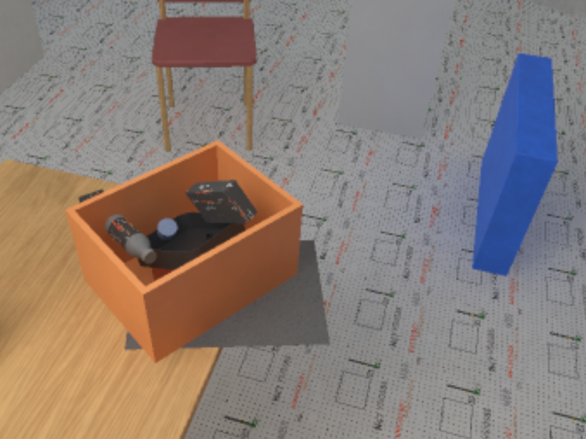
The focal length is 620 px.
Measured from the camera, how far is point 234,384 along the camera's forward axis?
6.426 feet

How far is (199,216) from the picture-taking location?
4.799 ft

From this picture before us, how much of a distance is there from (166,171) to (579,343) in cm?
158.9

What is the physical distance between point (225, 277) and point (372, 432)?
2.910 feet

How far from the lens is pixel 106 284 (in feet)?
4.20

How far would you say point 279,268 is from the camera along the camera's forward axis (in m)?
1.40

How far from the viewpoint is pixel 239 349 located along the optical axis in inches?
81.07

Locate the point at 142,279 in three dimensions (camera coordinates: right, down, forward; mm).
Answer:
(-355, 140, 1424)

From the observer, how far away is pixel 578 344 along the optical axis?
85.15 inches

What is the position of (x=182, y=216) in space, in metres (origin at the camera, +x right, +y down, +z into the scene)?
(-0.269, -0.006, 1.479)

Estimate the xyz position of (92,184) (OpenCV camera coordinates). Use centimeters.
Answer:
(-55.3, -9.7, 167.2)

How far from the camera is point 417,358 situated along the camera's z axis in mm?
2078

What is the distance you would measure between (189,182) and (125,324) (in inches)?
14.59

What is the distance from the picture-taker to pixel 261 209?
1434mm

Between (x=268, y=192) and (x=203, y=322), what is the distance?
0.32 meters

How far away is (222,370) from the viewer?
6.543 ft
